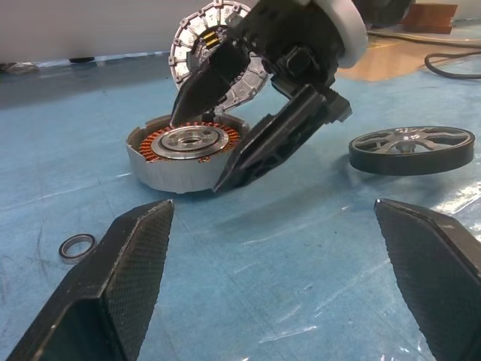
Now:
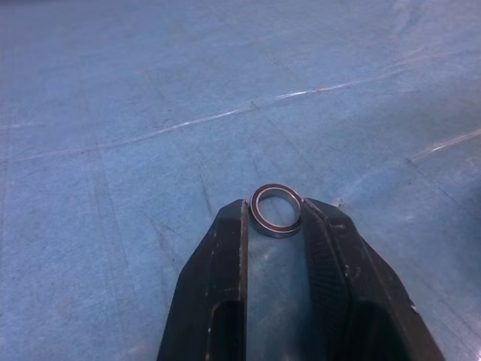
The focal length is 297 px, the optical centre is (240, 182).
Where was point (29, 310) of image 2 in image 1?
out of view
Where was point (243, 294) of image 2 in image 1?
on the gripper
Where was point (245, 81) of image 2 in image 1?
[101, 166]
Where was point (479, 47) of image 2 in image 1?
hidden
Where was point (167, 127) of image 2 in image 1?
[35, 198]
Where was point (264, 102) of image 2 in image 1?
[106, 179]
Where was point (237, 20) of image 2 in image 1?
[119, 125]
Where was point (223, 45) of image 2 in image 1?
[99, 143]
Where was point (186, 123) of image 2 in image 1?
[49, 195]
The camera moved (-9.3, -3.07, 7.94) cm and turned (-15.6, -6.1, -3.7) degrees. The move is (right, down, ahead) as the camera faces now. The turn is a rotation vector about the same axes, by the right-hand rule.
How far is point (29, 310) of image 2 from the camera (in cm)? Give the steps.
Match in image 1: out of view, so can't triangulate
Depth by eye ≈ 9.3 cm
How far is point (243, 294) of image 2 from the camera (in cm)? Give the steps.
Match in image 1: it moves with the camera, so can't triangulate
Depth by eye ≈ 6.2 cm
